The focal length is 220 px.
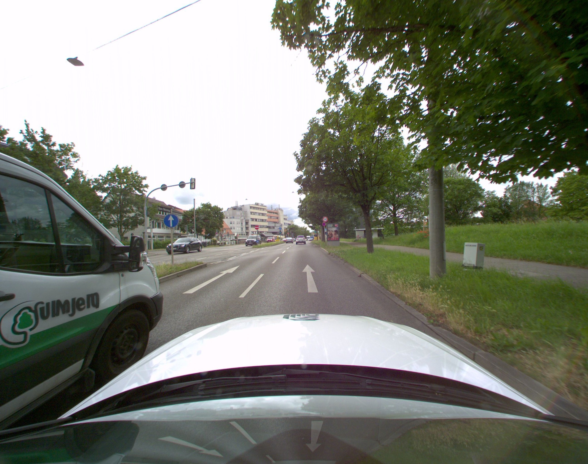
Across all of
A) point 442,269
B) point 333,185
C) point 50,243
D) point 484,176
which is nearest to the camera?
point 50,243

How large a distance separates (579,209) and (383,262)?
44156 mm

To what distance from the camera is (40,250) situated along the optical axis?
1442 millimetres

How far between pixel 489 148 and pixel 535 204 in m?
74.2

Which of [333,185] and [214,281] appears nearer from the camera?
[214,281]

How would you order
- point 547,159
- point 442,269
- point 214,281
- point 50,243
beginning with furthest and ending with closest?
point 214,281, point 442,269, point 547,159, point 50,243

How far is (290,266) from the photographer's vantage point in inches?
396

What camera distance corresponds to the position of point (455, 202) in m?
40.6

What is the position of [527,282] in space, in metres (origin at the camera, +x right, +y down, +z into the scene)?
(4.92, 1.09, 4.72)

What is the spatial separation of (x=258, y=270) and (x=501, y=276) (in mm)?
7513

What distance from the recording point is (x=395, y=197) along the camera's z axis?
24842 millimetres

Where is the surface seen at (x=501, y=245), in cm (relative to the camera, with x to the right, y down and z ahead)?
(927, 64, 1002)

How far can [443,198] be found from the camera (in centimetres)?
595

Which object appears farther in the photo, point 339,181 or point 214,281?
point 339,181

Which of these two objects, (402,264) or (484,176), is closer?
(484,176)

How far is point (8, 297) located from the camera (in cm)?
145

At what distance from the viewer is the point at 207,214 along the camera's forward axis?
176 ft

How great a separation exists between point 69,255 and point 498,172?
614 centimetres

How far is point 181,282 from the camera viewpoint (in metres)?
7.01

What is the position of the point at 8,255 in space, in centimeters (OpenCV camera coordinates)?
(-195, 16, 148)

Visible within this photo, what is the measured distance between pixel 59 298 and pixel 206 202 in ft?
206

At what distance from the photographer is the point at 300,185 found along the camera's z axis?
497 inches

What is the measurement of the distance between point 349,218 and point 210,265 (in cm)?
6662
